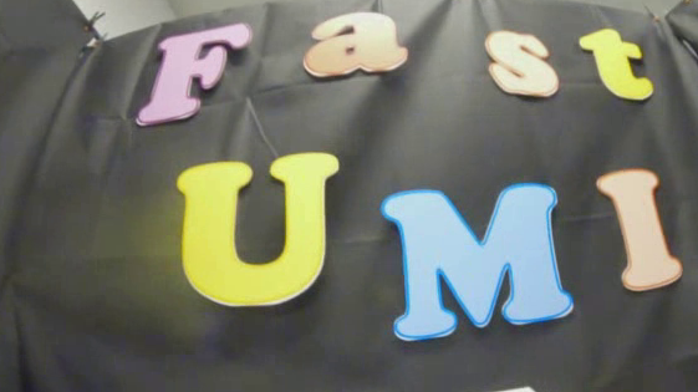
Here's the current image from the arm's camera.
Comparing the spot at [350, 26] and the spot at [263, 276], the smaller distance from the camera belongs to the spot at [263, 276].
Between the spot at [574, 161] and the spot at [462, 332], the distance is 51.1 centimetres.
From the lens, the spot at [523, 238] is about 72.9 centimetres away.
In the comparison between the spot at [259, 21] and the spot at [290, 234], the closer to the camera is the spot at [290, 234].
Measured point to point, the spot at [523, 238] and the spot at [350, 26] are 79.3 centimetres apart.
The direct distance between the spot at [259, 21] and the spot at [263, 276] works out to 84.2 centimetres.
